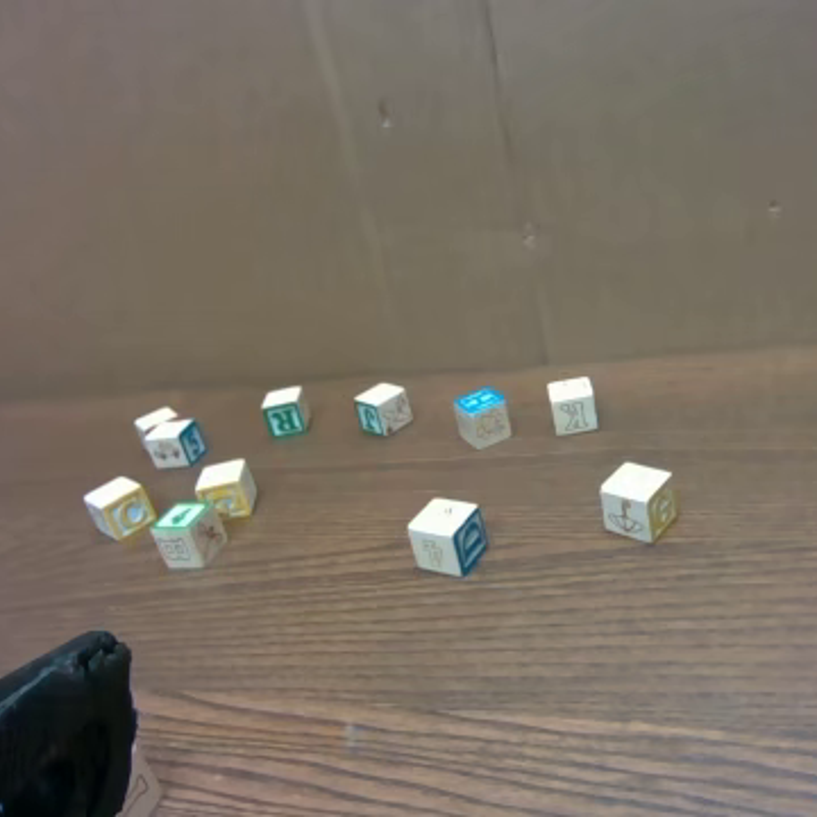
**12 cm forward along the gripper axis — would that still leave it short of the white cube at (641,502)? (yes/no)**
yes

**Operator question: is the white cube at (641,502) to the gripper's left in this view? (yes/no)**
no

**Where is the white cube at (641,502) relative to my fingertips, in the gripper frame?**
6.6 cm right, 14.0 cm down, 26.6 cm forward

